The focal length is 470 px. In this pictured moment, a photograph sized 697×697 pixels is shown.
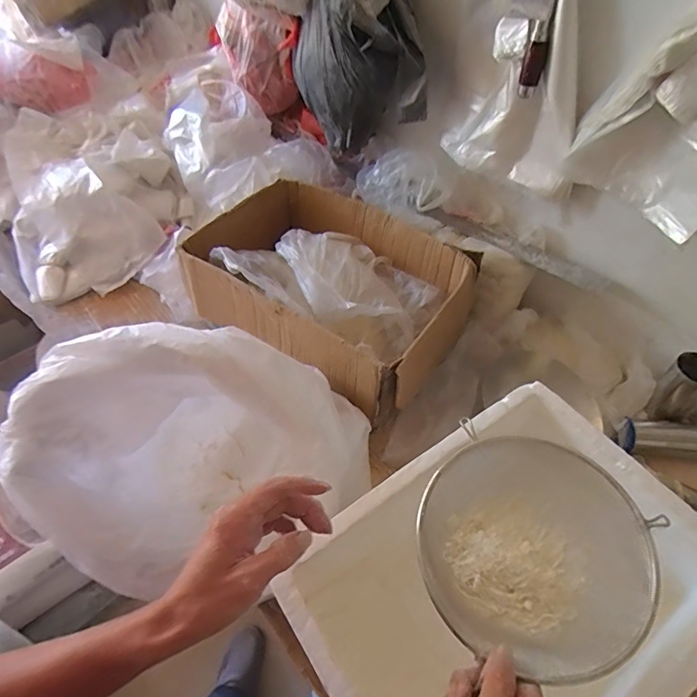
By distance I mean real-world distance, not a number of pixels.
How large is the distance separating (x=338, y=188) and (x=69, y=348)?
76.3 centimetres

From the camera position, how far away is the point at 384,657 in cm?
63.2

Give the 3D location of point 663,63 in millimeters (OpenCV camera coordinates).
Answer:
(399, -362, 592)

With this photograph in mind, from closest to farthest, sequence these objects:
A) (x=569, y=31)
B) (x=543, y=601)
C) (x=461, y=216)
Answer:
(x=543, y=601) → (x=569, y=31) → (x=461, y=216)

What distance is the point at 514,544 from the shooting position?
0.494m

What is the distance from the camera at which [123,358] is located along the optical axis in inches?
22.24

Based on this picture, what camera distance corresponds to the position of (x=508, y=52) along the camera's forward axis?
78.3 cm

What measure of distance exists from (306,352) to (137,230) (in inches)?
22.30

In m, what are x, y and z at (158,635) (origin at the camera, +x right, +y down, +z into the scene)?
(-0.142, 0.215, 0.350)

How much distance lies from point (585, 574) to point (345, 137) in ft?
3.061

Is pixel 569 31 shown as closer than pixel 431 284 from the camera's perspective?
Yes

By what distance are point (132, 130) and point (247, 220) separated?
18.92 inches

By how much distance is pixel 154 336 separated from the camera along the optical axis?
1.789 feet

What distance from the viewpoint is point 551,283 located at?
1.007m

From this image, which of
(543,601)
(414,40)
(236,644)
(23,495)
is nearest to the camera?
(543,601)

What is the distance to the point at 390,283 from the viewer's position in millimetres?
985

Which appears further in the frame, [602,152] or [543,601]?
[602,152]

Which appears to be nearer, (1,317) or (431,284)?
(431,284)

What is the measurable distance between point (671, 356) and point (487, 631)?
26.75 inches

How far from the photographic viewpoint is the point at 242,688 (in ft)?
3.923

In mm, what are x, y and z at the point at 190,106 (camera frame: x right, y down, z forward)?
(-410, -629, 1213)

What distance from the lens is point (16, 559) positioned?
3.794 ft

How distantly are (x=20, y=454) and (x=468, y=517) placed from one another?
0.515 m
